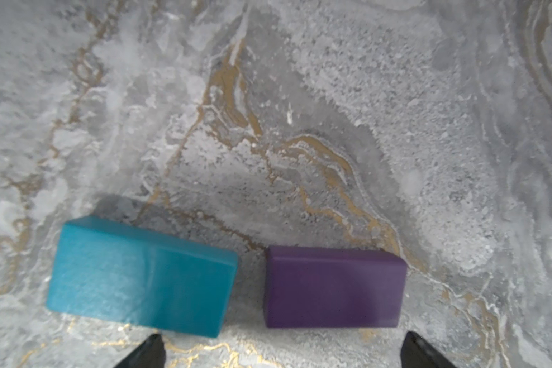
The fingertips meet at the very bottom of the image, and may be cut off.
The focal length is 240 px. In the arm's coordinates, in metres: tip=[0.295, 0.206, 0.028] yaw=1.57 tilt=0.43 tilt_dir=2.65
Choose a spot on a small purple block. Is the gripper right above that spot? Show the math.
Small purple block: at (333, 287)
Spot straight below the gripper: (285, 338)
Offset right in the picture ≈ 0.020 m
Offset up in the picture ≈ 0.019 m
Picture right, in the arm's axes = (cos(yaw), sin(yaw)) = (cos(1.57), sin(1.57)) = (0.001, 1.000)
Picture up, in the arm's axes = (-sin(yaw), cos(yaw)) = (-1.000, 0.001)
Move = offset right * picture right + offset up * picture up = 0.020 * (0.001, 1.000) + 0.019 * (-1.000, 0.001) = (-0.019, 0.020) m
Target = tip + move = (0.295, 0.206) + (-0.019, 0.020) = (0.276, 0.226) m
Distance to move = sqrt((-0.019)^2 + 0.020^2) = 0.028 m
Lined up (within 0.02 m)? 0.028 >= 0.02, so no
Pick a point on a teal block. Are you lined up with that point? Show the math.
Teal block: at (139, 275)
Spot straight below the gripper: (285, 338)
Offset right in the picture ≈ -0.054 m
Offset up in the picture ≈ 0.029 m
Picture right, in the arm's axes = (cos(yaw), sin(yaw)) = (cos(1.57), sin(1.57)) = (0.001, 1.000)
Picture up, in the arm's axes = (-sin(yaw), cos(yaw)) = (-1.000, 0.001)
Move = offset right * picture right + offset up * picture up = -0.054 * (0.001, 1.000) + 0.029 * (-1.000, 0.001) = (-0.029, -0.054) m
Target = tip + move = (0.295, 0.206) + (-0.029, -0.054) = (0.266, 0.152) m
Distance to move = sqrt((-0.029)^2 + (-0.054)^2) = 0.061 m
Lined up (within 0.02 m)? 0.061 >= 0.02, so no
